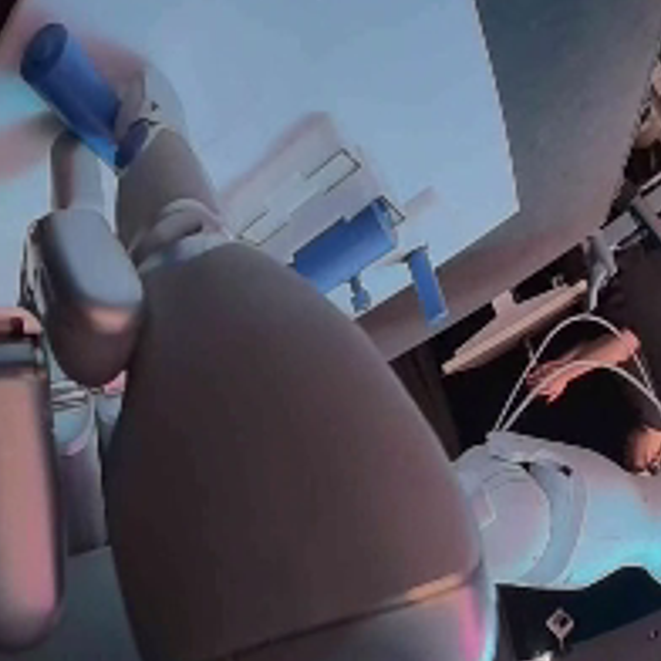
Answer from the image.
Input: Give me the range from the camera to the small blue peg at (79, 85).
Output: About 8.9 centimetres.
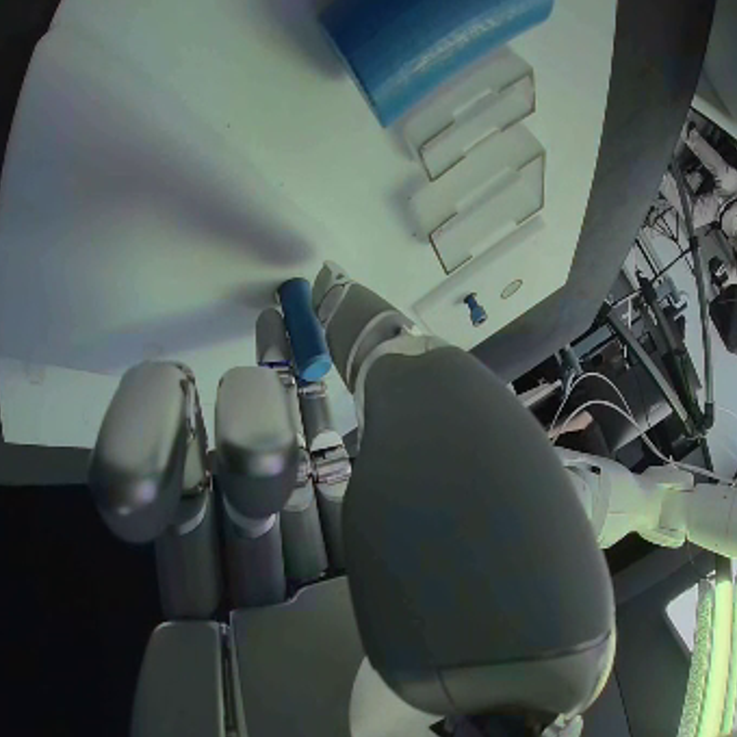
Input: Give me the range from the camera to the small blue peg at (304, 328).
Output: About 12.1 centimetres.
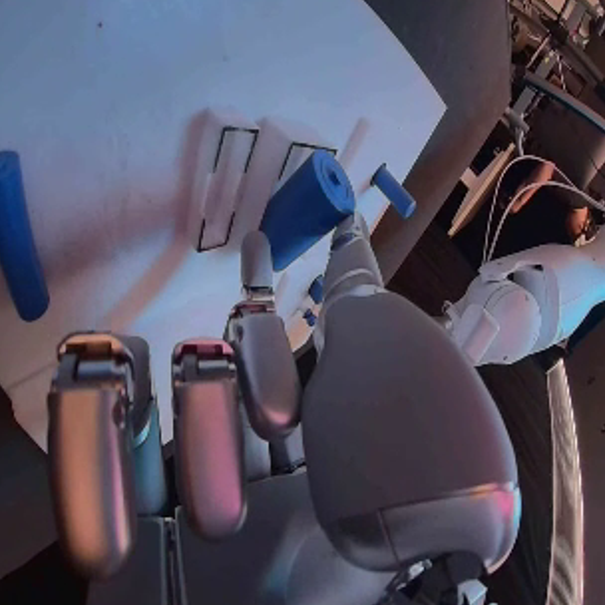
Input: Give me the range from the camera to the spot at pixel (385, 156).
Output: About 22.1 centimetres.
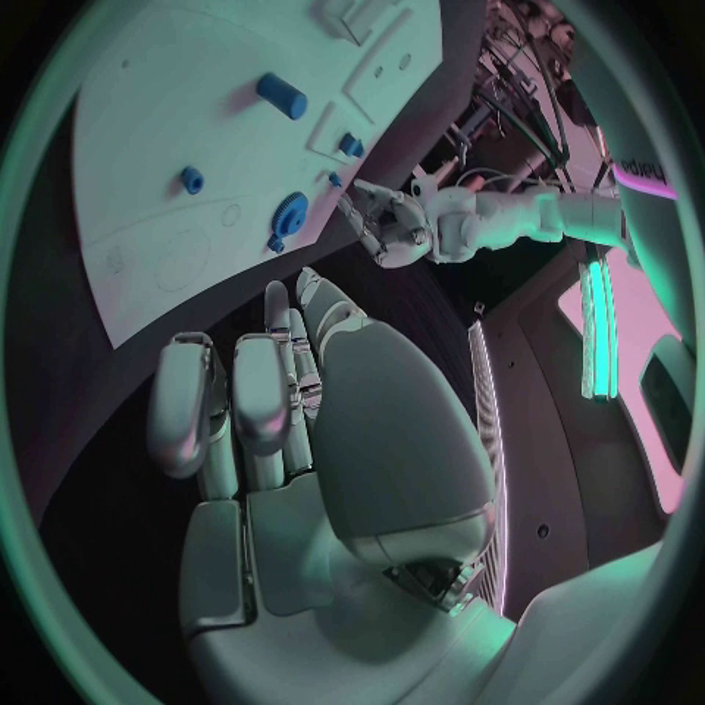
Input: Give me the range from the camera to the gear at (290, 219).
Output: About 23.7 centimetres.
